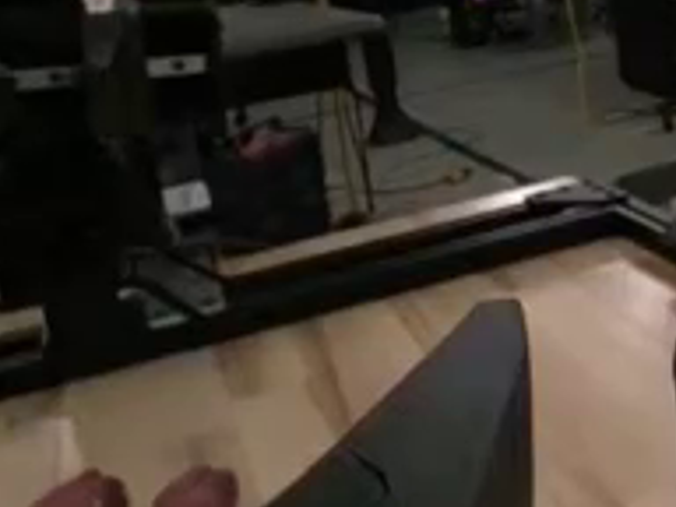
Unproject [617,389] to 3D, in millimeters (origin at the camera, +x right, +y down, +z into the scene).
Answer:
(142, 68, 570)

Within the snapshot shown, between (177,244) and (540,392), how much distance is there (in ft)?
1.011

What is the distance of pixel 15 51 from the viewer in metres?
0.576

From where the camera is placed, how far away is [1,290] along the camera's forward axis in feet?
3.065

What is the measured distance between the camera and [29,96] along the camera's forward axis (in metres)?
0.581

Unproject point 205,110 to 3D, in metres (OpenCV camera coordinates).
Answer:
(-0.067, -0.076, 0.616)

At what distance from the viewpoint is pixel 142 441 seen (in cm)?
63.6

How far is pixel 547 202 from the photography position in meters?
0.834

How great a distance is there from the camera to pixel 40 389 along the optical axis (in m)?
0.741

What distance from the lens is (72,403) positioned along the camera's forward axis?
71.1 centimetres

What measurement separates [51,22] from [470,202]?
16.07 inches

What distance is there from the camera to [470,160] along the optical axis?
4.190m

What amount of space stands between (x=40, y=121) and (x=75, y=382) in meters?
0.204

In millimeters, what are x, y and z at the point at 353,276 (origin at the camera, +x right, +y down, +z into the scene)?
(13, 14, 777)

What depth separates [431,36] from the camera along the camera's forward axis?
597.0 centimetres
